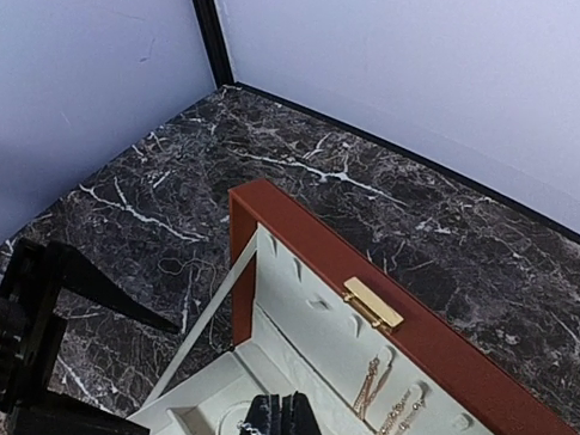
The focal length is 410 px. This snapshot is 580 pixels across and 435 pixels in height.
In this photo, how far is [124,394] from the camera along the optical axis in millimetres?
387

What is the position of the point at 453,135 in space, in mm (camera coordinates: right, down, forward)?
(225, -111, 524)

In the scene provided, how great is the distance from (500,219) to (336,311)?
0.344 metres

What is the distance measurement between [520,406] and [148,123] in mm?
765

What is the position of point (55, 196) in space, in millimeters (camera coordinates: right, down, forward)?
(-431, -36, 670)

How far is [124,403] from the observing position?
1.247 ft

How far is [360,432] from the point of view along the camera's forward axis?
254mm

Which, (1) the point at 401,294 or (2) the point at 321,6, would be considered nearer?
(1) the point at 401,294

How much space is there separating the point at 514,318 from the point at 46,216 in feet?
2.242

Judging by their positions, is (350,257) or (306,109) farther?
(306,109)

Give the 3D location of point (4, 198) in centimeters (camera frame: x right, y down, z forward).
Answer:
(-49.5, -2.8, 59.2)

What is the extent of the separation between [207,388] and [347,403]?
0.156m

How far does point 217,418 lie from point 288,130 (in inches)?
17.52

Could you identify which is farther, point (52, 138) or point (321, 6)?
point (52, 138)

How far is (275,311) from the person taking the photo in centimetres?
30.2

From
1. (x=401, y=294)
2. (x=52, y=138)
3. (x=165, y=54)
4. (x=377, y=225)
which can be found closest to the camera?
(x=401, y=294)

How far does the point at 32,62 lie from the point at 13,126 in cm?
10.9

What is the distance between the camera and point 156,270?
0.494 metres

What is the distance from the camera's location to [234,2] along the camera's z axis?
2.163 ft

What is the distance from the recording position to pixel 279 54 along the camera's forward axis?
0.674 metres

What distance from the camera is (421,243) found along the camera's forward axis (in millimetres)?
472

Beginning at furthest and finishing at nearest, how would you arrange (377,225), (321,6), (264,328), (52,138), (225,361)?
1. (52,138)
2. (321,6)
3. (377,225)
4. (225,361)
5. (264,328)

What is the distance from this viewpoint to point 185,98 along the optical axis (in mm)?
794
